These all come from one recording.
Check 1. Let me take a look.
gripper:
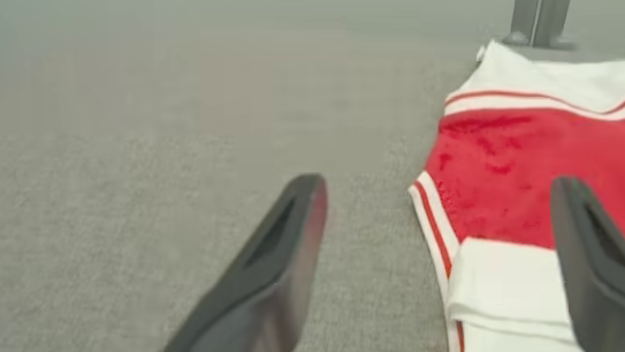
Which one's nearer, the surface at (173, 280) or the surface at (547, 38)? The surface at (173, 280).
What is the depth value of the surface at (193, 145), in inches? 13.4 in.
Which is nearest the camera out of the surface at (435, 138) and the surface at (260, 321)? The surface at (260, 321).
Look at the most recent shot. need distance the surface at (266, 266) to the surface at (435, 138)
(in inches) 10.2 in.
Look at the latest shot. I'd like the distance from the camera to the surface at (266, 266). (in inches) 3.4 in.
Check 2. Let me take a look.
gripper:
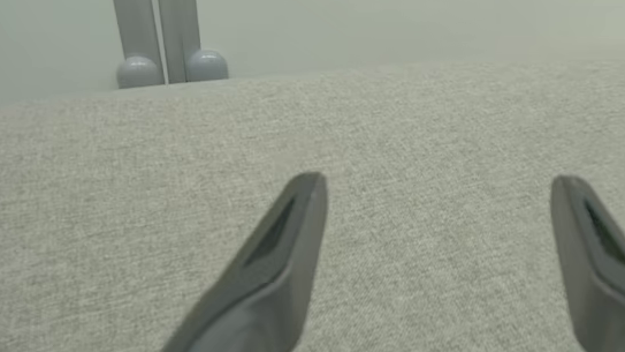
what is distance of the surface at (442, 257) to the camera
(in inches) 7.5 in.
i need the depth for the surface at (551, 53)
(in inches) 14.8 in.
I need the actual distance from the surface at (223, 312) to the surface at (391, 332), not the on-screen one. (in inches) 3.8 in.
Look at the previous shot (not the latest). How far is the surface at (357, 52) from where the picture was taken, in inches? 16.8 in.
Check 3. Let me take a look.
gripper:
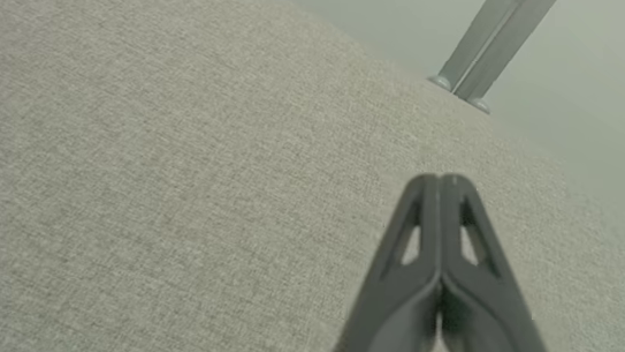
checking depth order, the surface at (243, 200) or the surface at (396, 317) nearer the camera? The surface at (396, 317).
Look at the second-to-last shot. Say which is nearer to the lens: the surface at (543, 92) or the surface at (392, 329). The surface at (392, 329).
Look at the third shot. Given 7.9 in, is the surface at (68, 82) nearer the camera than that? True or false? False.
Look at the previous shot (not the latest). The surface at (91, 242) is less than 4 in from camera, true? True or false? False.
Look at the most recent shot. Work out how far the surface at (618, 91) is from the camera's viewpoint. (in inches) 29.0 in.
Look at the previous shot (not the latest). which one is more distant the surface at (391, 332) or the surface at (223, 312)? The surface at (391, 332).
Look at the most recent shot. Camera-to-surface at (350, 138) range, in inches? 13.0 in.
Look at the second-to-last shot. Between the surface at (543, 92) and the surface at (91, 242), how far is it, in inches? 9.4 in.
